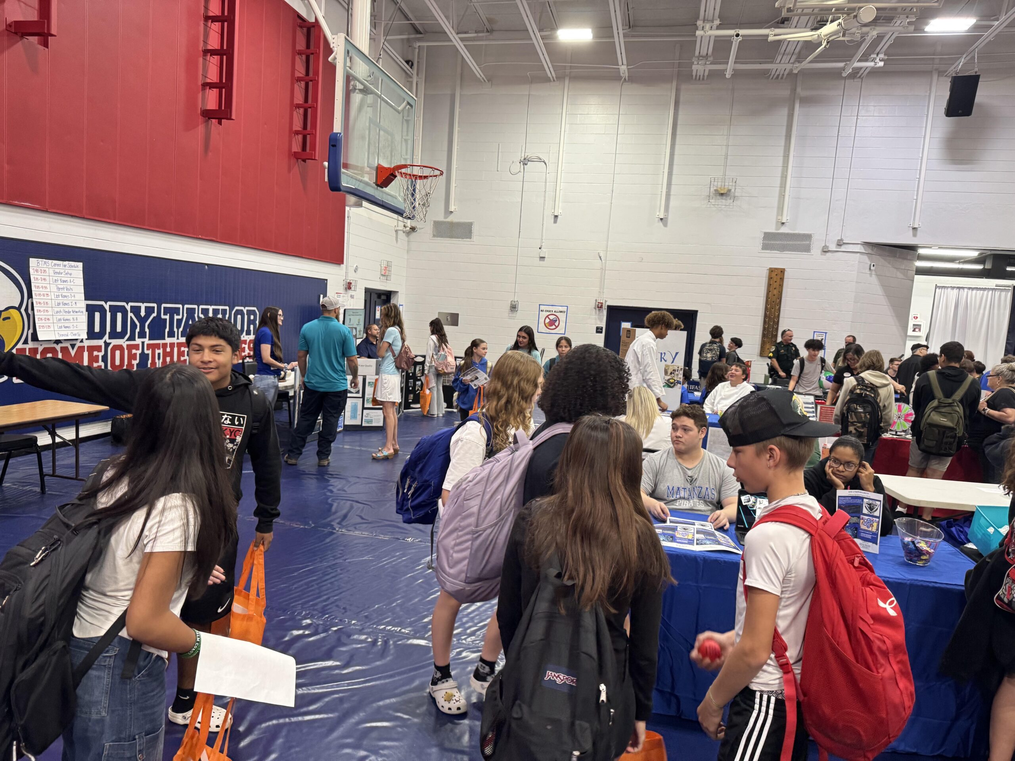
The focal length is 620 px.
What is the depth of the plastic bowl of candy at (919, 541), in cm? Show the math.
Opposite edges: (919, 519), (919, 565)
True size ≈ 18.0 cm
Size in pixels = 565 - 519 = 46 px
Distance = focal length * true size / size in pixels = 620 * 18.0 / 46 = 242.6 cm
